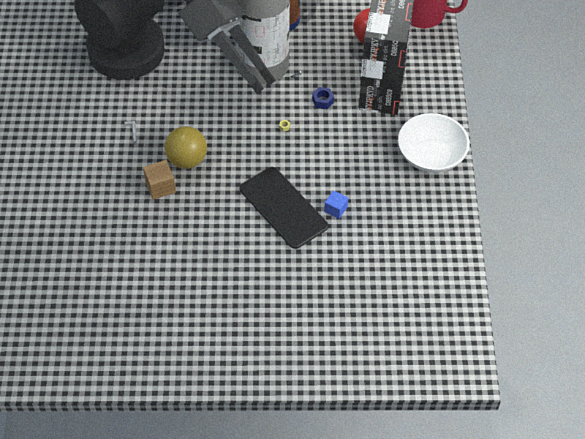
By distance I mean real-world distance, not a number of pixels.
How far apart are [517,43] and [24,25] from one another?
1.369 meters

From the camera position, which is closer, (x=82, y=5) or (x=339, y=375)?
(x=339, y=375)

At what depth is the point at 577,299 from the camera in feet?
8.410

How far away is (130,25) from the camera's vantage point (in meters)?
1.917

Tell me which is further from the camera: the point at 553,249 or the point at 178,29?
the point at 553,249

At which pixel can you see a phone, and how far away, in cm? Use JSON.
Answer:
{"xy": [284, 207], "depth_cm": 185.4}

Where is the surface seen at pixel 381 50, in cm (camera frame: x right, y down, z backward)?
(13.7, -26.0, -185.1)

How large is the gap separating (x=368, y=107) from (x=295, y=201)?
22.4 cm

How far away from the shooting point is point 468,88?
9.498 feet

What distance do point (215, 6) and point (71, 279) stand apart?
17.97 inches

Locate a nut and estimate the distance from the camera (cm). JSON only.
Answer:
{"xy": [322, 102], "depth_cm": 196.3}

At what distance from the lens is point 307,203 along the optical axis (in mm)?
1859

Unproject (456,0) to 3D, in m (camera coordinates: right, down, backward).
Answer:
(0.420, -0.560, -3.062)

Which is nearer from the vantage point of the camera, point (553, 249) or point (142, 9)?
point (142, 9)

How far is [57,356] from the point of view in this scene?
1.713 m

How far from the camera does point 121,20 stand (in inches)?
74.71

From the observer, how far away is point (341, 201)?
1838mm

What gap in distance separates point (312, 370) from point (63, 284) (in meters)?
0.395

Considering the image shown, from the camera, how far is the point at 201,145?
1.866 meters
